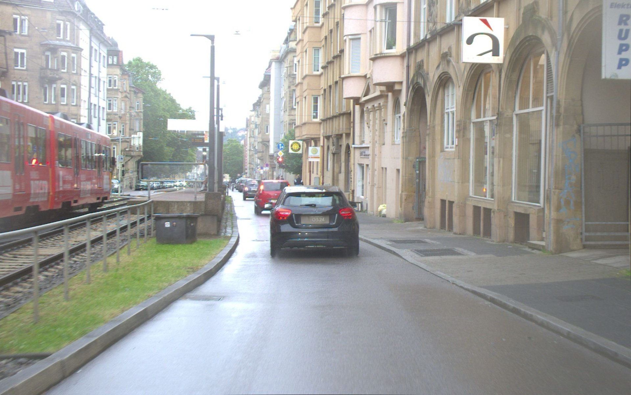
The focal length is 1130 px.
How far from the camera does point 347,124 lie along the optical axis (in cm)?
6073

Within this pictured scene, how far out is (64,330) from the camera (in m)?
10.7

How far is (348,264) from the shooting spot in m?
21.2

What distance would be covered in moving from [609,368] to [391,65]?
1240 inches

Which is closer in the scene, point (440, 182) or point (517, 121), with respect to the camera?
point (517, 121)

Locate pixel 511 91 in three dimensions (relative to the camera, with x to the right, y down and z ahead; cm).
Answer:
(435, -222, 2478)

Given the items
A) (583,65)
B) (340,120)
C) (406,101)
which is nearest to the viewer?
(583,65)

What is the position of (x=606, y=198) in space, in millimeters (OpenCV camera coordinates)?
(5357, 94, 20604)

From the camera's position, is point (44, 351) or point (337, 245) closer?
point (44, 351)

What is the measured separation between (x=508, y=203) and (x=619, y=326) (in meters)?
13.6

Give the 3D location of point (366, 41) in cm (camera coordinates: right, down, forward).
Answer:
(239, -684, 5101)

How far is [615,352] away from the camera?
995cm

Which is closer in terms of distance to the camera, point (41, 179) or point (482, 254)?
point (482, 254)

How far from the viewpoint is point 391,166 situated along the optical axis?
45.5m

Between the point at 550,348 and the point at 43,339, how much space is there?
4.67 m

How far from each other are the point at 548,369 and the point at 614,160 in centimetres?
1182

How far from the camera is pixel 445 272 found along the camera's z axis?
18.6 metres

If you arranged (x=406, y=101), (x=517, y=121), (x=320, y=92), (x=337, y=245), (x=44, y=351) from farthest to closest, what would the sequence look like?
1. (x=320, y=92)
2. (x=406, y=101)
3. (x=517, y=121)
4. (x=337, y=245)
5. (x=44, y=351)

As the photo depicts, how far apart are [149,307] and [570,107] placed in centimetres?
1041

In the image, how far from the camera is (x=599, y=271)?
684 inches

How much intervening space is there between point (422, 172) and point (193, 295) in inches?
948

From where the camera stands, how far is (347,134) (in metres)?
61.5

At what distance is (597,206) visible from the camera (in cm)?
2065
